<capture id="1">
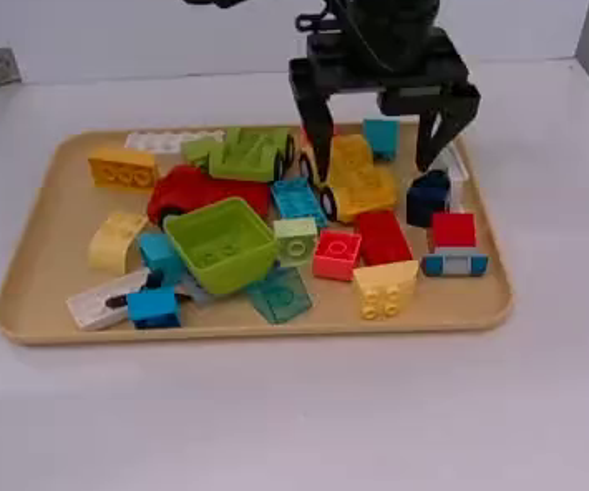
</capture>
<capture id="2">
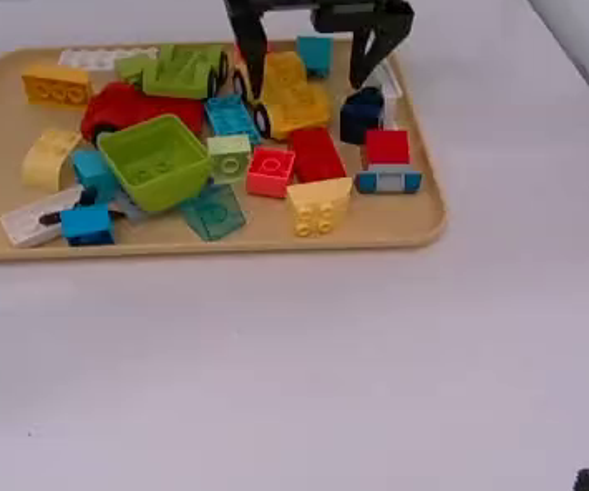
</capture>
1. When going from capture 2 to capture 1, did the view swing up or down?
up
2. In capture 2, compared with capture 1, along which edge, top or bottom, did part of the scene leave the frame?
top
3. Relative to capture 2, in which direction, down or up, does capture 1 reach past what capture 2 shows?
up
